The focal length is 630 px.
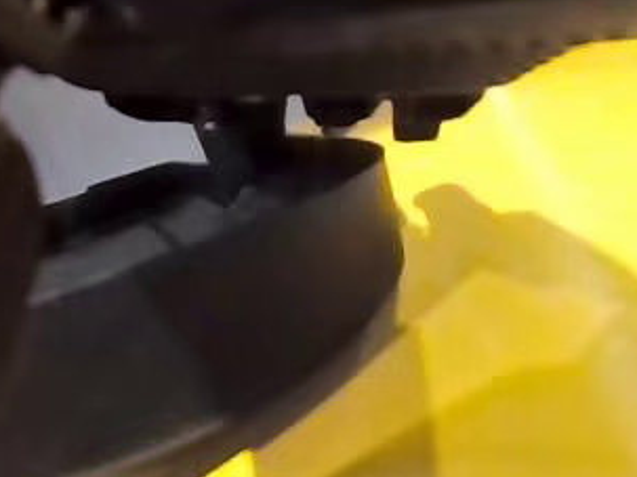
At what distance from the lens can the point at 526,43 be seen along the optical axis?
68 millimetres

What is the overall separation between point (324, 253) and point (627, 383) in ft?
0.207

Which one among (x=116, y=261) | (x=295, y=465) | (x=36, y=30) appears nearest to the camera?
(x=36, y=30)

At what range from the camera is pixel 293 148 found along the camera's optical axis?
0.138m

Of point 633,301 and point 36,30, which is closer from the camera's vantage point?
point 36,30

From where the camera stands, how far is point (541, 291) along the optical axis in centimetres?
15.7

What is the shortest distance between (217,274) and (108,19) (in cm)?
6.3

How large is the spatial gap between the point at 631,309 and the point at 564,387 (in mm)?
23

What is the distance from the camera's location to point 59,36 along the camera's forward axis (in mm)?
59

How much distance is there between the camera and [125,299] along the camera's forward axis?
10.7 centimetres

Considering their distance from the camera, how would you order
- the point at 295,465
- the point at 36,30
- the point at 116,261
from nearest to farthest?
the point at 36,30, the point at 116,261, the point at 295,465

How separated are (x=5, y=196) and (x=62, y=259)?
6.2 centimetres

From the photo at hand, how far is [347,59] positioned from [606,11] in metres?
0.026

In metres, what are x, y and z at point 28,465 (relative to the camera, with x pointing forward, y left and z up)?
(0.104, 0.049, -0.039)

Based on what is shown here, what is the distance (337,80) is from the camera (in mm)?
73

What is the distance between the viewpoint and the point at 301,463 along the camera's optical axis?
0.527 ft

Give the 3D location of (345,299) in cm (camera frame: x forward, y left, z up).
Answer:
(13.1, -0.5, -1.2)

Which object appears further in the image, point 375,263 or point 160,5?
point 375,263

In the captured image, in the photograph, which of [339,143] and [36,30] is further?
[339,143]

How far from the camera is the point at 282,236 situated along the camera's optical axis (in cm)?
11.9

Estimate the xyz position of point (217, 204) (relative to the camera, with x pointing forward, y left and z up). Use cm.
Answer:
(13.6, 2.2, 0.7)

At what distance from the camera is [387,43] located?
0.066 m

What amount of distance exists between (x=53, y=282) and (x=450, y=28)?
78 mm
